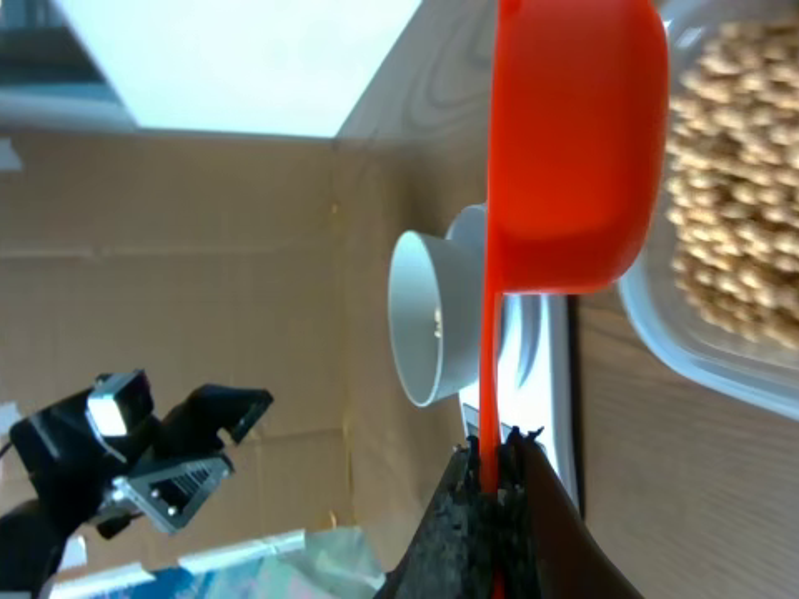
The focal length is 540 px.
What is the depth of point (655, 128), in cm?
9.4
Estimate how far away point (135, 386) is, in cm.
48.0
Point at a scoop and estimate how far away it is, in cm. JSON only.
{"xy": [581, 52], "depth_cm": 9.0}
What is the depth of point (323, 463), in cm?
114.6
